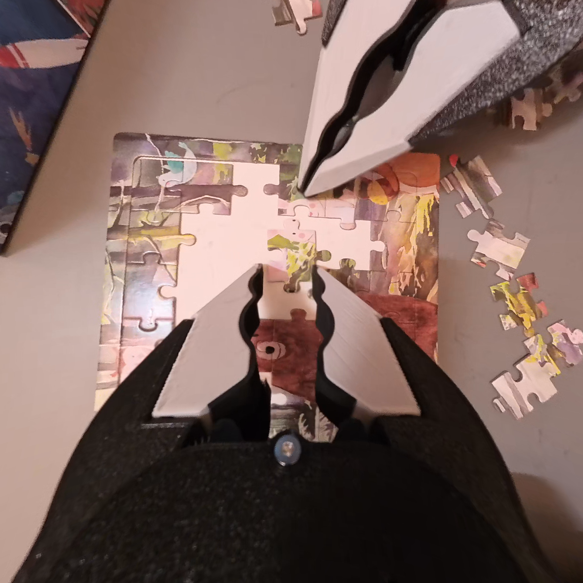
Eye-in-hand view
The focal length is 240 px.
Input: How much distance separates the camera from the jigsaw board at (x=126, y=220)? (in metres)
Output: 0.156 metres
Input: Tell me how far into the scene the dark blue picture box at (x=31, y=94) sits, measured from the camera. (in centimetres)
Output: 14.0 centimetres
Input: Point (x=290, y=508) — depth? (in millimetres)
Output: 43 millimetres
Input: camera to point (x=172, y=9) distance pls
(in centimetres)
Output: 16.3 centimetres
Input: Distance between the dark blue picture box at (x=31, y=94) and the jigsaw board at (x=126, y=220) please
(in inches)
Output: 3.2 inches
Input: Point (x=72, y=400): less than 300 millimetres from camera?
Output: yes
